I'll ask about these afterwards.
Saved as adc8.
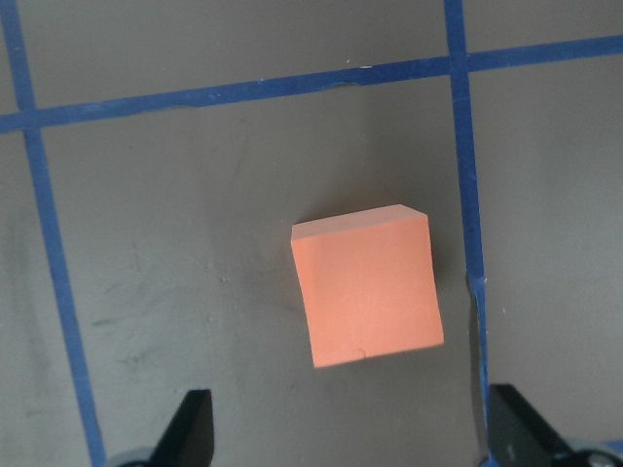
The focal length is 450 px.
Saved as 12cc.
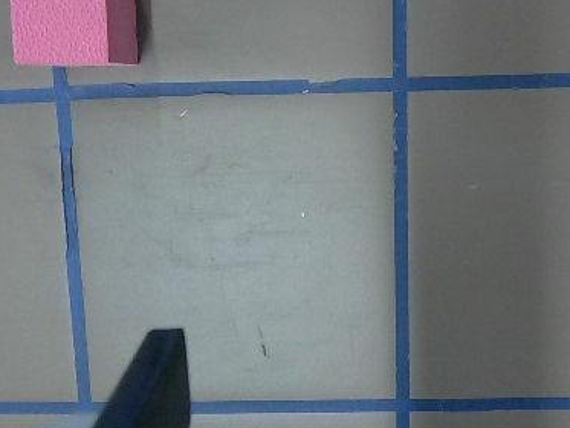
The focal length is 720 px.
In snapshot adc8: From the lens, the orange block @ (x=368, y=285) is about 203 mm away.
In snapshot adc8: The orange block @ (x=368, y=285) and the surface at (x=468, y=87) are 125 mm apart.
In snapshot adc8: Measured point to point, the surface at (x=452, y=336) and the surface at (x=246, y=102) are 177 mm apart.
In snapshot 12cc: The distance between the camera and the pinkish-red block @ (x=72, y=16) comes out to 449 mm.
